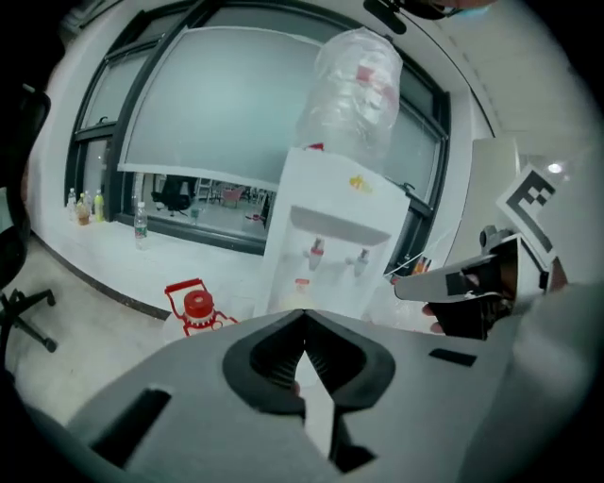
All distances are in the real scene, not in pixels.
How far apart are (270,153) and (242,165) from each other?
17.9 centimetres

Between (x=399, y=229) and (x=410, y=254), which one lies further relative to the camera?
(x=410, y=254)

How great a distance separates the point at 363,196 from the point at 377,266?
0.18 meters

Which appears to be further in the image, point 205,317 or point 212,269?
point 212,269

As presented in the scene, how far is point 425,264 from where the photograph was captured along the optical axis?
878 mm

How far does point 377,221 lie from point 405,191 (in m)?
0.94

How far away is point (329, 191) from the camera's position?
24.1 centimetres

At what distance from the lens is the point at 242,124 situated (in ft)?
2.14

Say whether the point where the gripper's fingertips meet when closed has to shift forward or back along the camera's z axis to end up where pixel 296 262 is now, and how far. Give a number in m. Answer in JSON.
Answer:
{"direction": "forward", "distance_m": 0.200}

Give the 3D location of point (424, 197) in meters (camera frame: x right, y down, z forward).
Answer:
(1.129, -0.402, 1.036)

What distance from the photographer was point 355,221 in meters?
0.27

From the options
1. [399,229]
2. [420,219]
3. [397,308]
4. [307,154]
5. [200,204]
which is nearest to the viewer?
[307,154]

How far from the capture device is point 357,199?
0.25m

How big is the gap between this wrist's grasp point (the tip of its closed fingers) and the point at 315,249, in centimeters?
15.1

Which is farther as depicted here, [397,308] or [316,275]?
[397,308]

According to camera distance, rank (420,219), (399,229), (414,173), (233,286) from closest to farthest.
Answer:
(399,229), (233,286), (414,173), (420,219)

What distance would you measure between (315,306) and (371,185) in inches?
12.38

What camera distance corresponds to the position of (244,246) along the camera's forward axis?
0.83m

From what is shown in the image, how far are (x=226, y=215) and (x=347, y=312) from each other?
34.36 inches

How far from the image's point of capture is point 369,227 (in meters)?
0.28

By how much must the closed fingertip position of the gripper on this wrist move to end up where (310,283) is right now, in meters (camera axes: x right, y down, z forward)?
(0.016, 0.048, 0.222)

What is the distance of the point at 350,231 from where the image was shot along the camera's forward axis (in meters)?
0.30

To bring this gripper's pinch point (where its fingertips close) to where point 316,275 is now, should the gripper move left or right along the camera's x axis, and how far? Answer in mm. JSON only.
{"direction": "right", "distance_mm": 29}

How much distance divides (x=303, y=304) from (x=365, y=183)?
31.0 cm

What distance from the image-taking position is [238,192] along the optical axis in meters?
0.81

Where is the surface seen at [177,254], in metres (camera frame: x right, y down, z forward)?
(-0.605, 0.064, 0.570)

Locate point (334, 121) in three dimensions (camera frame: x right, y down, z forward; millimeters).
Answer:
(75, -271, 260)
